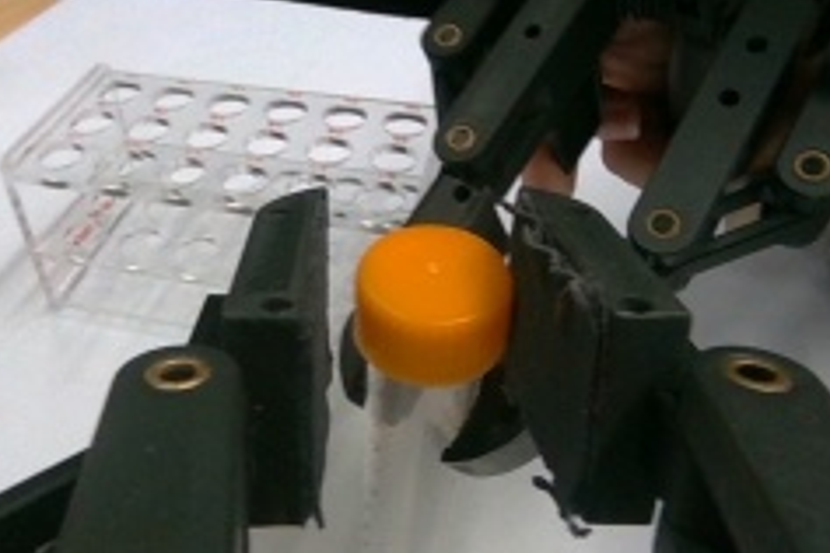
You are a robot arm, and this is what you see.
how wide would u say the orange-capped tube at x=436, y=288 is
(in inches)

0.8 inches wide.

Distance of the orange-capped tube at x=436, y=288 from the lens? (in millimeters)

It's about 99 millimeters away.

